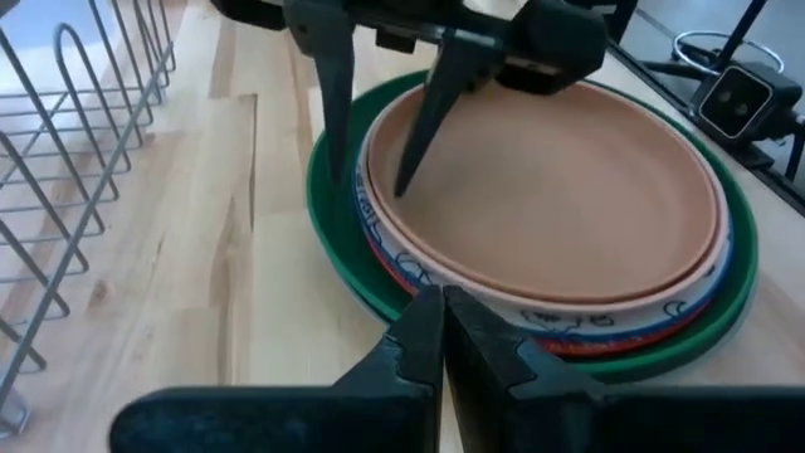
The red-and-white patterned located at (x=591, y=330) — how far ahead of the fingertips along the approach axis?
Approx. 4.7 cm.
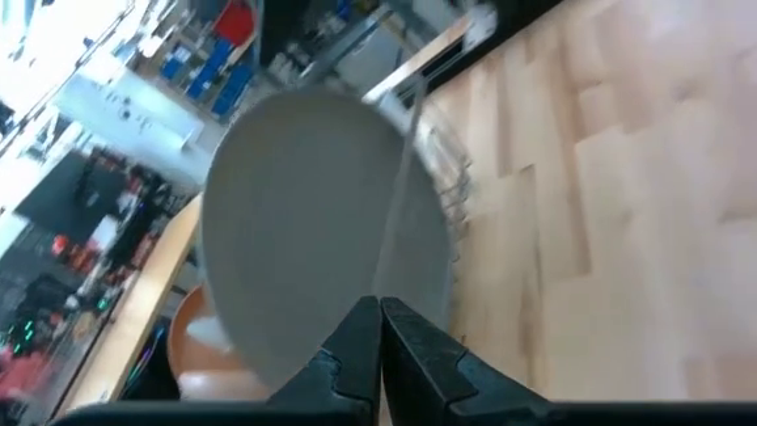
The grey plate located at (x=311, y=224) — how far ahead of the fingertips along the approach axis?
Approx. 22.9 cm.
